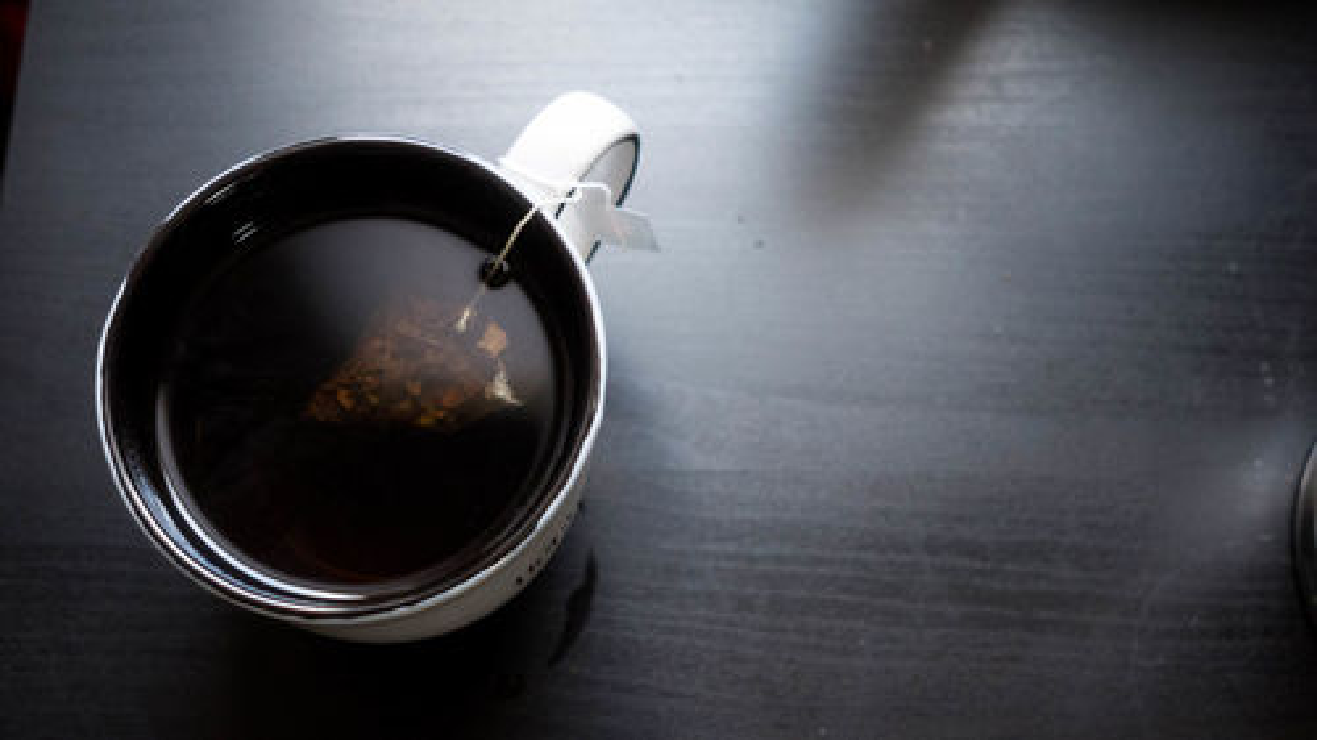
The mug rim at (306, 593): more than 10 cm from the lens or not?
yes
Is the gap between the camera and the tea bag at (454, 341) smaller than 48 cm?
yes
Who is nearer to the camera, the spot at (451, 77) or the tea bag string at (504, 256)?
The tea bag string at (504, 256) is nearer.
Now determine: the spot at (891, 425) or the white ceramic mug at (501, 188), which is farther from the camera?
The spot at (891, 425), I'd say.
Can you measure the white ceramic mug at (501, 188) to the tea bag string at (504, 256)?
roughly 1.8 cm
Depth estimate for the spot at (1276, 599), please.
Close to 29.6 cm.
